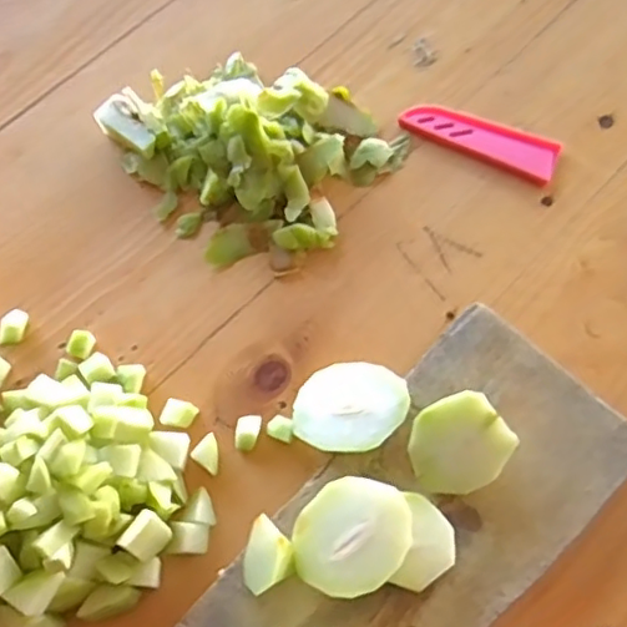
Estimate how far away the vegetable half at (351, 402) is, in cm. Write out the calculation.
Opposite edges: (292, 406), (410, 406)
Actual span ≈ 5.5 cm
Apparent span = 410 − 292 = 118 px
Focal length ≈ 730 px
Depth = focal length × actual span ÷ apparent span = 730 × 5.5 ÷ 118 = 34.0 cm
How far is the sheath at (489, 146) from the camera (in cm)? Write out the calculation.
Opposite edges: (402, 112), (556, 168)
Actual span ≈ 9.1 cm
Apparent span = √((556 − 402)² + (168 − 112)²) = 164 px
Depth = focal length × actual span ÷ apparent span = 730 × 9.1 ÷ 164 = 40.5 cm
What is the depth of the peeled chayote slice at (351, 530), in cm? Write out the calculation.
Opposite edges: (351, 476), (351, 599)
Actual span ≈ 5.1 cm
Apparent span = 599 − 476 = 123 px
Depth = focal length × actual span ÷ apparent span = 730 × 5.1 ÷ 123 = 30.3 cm
